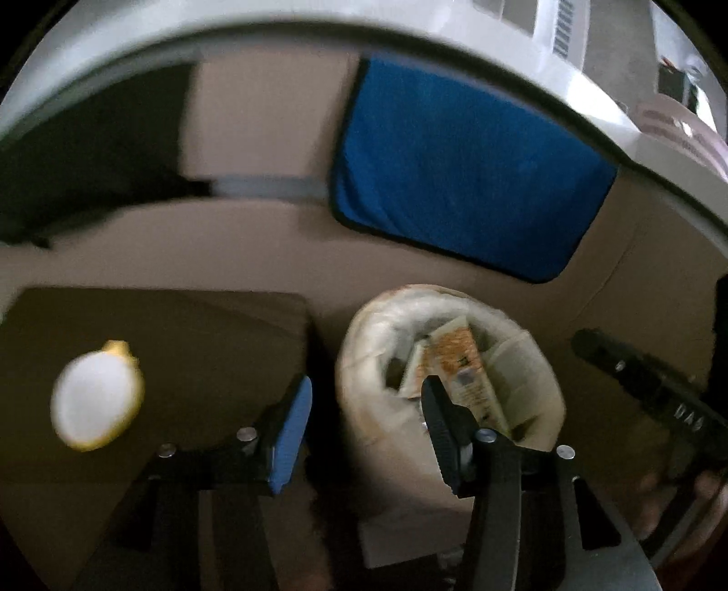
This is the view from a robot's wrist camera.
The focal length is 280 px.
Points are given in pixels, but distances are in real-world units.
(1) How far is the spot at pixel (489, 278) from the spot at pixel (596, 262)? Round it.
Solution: 20 centimeters
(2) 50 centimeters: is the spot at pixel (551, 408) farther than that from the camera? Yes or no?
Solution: no
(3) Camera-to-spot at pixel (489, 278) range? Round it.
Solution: 35 centimeters
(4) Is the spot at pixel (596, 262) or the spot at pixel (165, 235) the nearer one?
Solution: the spot at pixel (165, 235)
